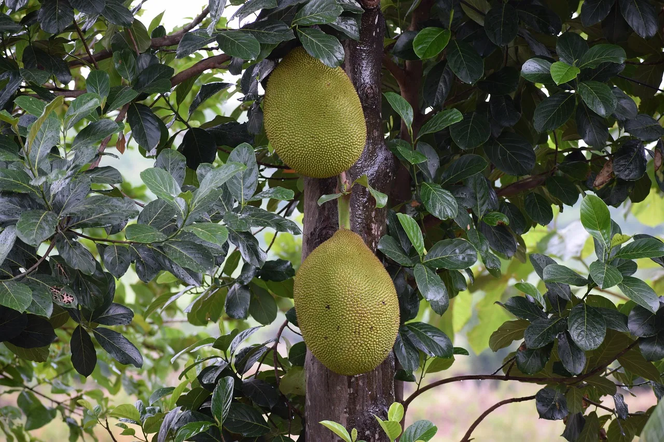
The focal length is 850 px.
Which has the larger depth value, the bare branch at (x=489, y=411) or the jackfruit at (x=346, y=304)? Answer: bare branch
Any idea how far the jackfruit at (x=346, y=304) is from the tree trunk at (x=372, y=227) in feet? Round it. Answer: 1
Compared with the surface at (x=234, y=133), is the thin twig at (x=108, y=138) closer to the camera? Return a boolean. Answer: True
Distance of the tree branch at (x=519, y=378) from camera < 17 feet? Return a boolean. Answer: True
